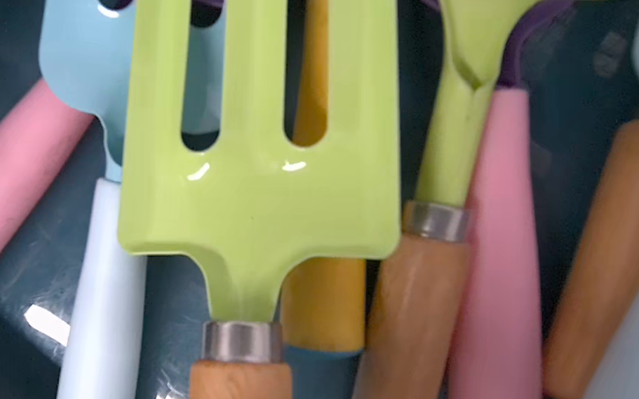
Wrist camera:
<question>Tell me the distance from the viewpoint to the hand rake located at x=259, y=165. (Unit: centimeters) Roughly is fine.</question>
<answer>Measured from the camera, the hand rake located at x=259, y=165 is 10 centimeters away.</answer>
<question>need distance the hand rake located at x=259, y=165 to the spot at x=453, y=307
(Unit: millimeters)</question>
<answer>Taking depth into account, the hand rake located at x=259, y=165 and the spot at x=453, y=307 are 75 millimeters apart.</answer>
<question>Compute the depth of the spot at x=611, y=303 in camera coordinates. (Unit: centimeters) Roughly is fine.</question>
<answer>From where the picture was taken, the spot at x=611, y=303 is about 15 centimeters away.</answer>
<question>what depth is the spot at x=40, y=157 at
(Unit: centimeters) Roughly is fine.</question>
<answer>From where the picture was taken, the spot at x=40, y=157 is about 14 centimeters away.</answer>
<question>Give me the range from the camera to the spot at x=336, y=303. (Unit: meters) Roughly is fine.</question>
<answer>Along the camera's viewing axis, the spot at x=336, y=303 is 0.14 meters out.</answer>
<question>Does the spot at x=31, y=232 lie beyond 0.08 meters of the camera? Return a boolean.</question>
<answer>true</answer>
